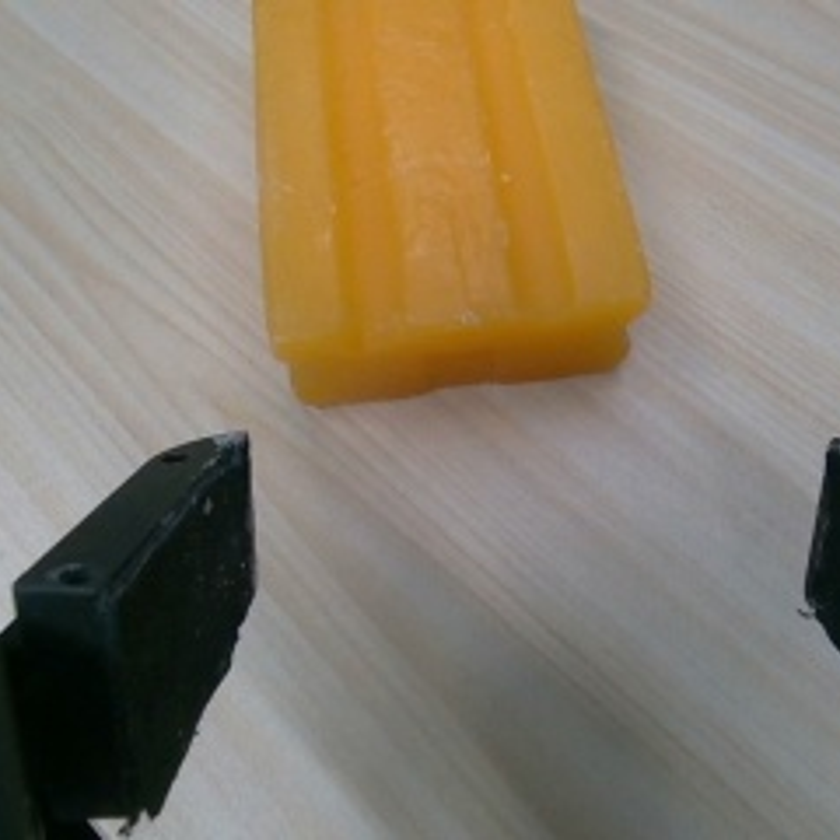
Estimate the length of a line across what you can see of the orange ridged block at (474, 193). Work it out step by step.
Physical span ≈ 6.9 cm
Opposite edges: (264, 204), (620, 186)
Apparent span = √((620 − 264)² + (204 − 186)²) = 356 px
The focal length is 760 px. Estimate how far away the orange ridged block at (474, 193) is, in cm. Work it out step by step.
Depth = focal length × physical span ÷ apparent span = 760 × 6.9 ÷ 356 = 14.7 cm
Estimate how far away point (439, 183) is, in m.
0.149
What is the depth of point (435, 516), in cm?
15.5
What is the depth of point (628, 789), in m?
0.136
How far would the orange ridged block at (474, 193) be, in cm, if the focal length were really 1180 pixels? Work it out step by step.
Depth = focal length × physical span ÷ apparent span = 1180 × 6.9 ÷ 356 = 22.9 cm
